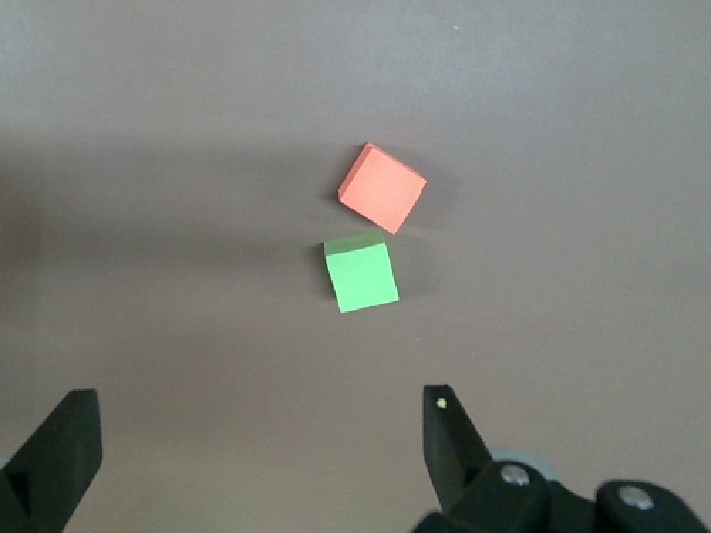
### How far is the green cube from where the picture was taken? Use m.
0.526 m

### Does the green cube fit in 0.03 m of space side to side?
nope

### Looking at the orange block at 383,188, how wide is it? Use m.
0.066 m

